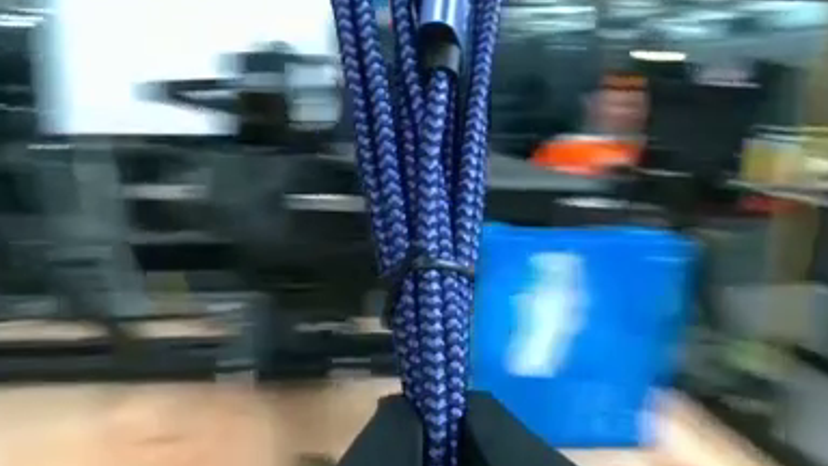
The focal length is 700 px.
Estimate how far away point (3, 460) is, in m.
0.517
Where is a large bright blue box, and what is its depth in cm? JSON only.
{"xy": [581, 300], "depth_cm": 52.1}
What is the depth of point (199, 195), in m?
0.494
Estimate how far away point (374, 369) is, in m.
0.689
